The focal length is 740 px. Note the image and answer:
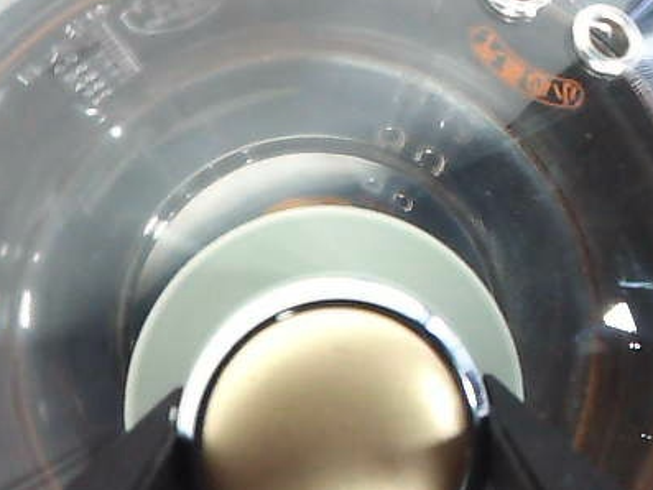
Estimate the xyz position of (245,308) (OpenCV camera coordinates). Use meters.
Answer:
(-0.012, 0.009, 0.107)

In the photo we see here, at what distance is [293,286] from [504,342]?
4.6cm

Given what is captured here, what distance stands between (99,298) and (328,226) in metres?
0.150

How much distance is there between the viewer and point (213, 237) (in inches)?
10.30

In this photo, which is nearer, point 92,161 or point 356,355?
point 356,355

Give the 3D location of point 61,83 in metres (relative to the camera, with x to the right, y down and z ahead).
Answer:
(-0.067, -0.041, 0.191)

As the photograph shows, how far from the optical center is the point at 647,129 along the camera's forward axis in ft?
0.594

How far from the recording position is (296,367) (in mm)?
105

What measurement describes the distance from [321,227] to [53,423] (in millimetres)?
154

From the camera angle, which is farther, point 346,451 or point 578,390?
point 578,390

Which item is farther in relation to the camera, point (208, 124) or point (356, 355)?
point (208, 124)

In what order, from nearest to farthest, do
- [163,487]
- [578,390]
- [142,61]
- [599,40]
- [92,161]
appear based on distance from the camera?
[163,487] → [599,40] → [142,61] → [92,161] → [578,390]

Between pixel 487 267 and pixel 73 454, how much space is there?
0.493 ft

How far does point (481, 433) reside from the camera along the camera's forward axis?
11.0 centimetres

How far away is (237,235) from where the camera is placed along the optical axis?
125mm

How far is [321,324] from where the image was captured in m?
0.106

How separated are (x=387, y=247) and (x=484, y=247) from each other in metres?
0.144

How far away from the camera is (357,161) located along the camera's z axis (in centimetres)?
26.1

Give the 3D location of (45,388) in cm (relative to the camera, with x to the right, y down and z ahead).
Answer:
(-8.7, 4.5, 23.7)

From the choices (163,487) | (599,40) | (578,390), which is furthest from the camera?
(578,390)

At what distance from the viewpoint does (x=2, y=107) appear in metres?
0.181

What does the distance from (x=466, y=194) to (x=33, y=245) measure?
13.9 centimetres

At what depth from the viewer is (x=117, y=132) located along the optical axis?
0.221m
